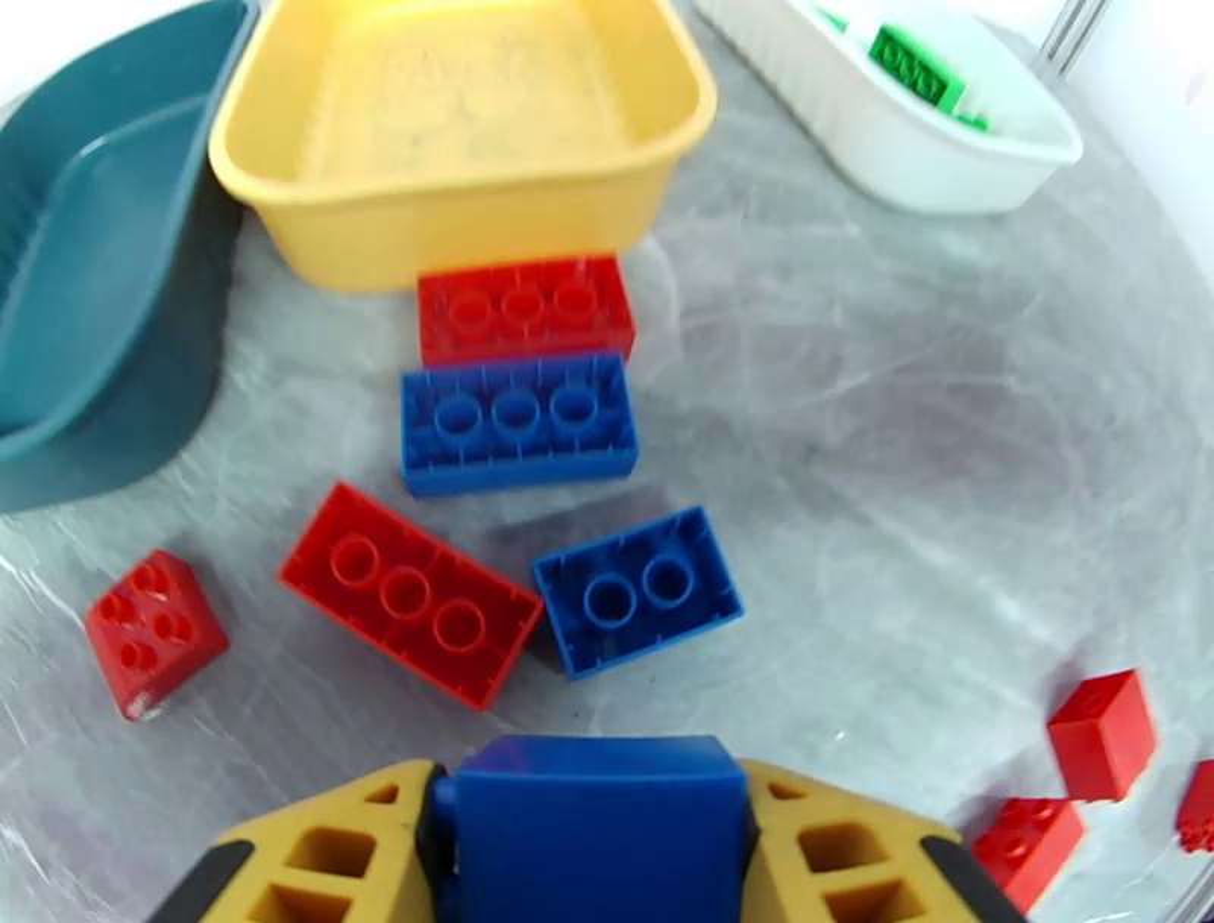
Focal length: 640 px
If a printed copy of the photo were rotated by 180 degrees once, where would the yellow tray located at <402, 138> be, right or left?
right
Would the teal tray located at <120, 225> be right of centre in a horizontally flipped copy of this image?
yes
